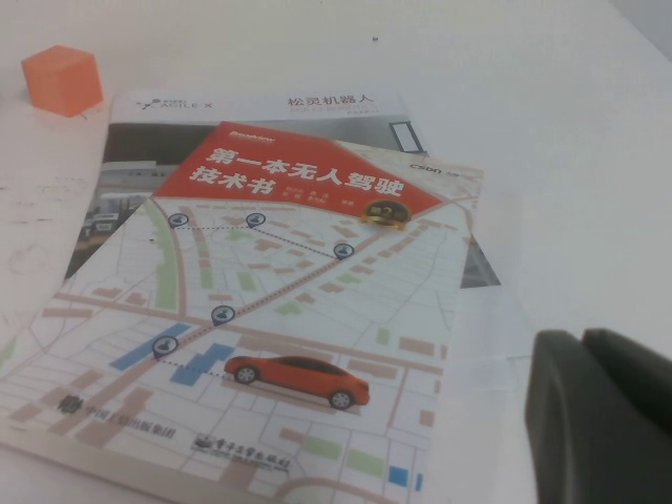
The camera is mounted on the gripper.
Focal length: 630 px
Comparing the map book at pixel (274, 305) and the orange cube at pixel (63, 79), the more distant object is the orange cube.
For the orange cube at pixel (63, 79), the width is 5.1 cm.
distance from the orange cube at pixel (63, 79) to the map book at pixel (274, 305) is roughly 26.2 cm
